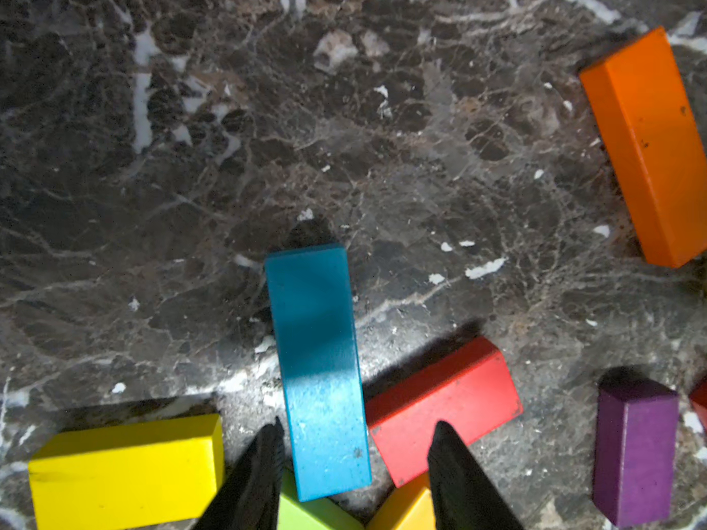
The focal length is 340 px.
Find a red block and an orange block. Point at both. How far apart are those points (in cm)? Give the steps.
Red block: at (462, 390), depth: about 13.7 cm
Orange block: at (633, 84), depth: about 13.4 cm
Offset across the image: about 13.1 cm
Depth offset = 13.7 - 13.4 = 0.3 cm
Straight-line distance = sqrt(offset across the image^2 + depth offset^2) = sqrt(13.1^2 + 0.3^2) = 13.1 cm
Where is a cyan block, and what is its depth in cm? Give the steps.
Position in the image: (309, 286)
Edges: (304, 249), (337, 492)
Size in pixels = sqrt((337 - 304)^2 + (492 - 249)^2) = 245 px
Actual size: about 9.1 cm
Distance = focal length * actual size / size in pixels = 340 * 9.1 / 245 = 12.6 cm
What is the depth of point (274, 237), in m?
0.134
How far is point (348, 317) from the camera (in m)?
0.127
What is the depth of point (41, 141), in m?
0.118
